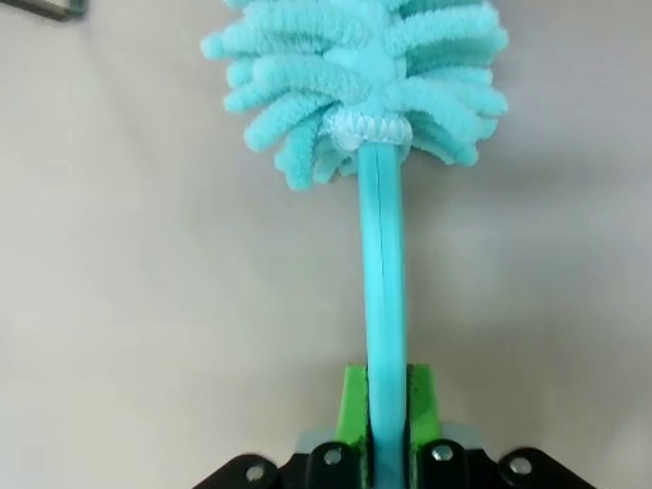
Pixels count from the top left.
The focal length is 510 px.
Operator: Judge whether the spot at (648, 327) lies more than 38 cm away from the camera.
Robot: No
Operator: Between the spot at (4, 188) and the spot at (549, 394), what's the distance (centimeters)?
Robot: 28.4 cm
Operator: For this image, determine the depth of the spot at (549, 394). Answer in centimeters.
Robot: 17.5 cm
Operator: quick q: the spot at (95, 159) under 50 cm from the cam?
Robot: Yes
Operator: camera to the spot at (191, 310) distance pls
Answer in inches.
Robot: 8.5 in
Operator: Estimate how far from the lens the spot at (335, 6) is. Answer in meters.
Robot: 0.117 m
